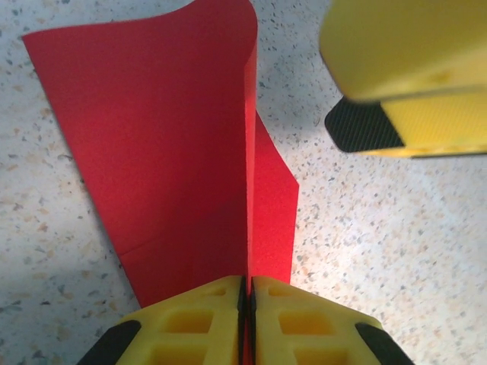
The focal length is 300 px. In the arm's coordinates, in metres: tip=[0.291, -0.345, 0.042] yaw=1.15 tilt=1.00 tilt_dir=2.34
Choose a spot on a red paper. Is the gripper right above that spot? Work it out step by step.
Red paper: pixel (192, 186)
Going straight down, the gripper lands at: (210, 295)
Gap right in the image ≈ -0.012 m
Gap up in the image ≈ 0.043 m
Image right, in the arm's axes = (cos(yaw), sin(yaw)) = (cos(1.15), sin(1.15)) = (0.408, 0.913)
Image up, in the arm's axes = (-sin(yaw), cos(yaw)) = (-0.913, 0.408)
Move = gap right × image right + gap up × image up = -0.012 × (0.408, 0.913) + 0.043 × (-0.913, 0.408) = (-0.044, 0.007) m
Goal = tip + move = (0.291, -0.345) + (-0.044, 0.007) = (0.247, -0.338) m
Length of the move = √((-0.044)² + 0.007²) = 0.045 m
Lined up (within 0.02 m)? 0.045 ≥ 0.02, so no
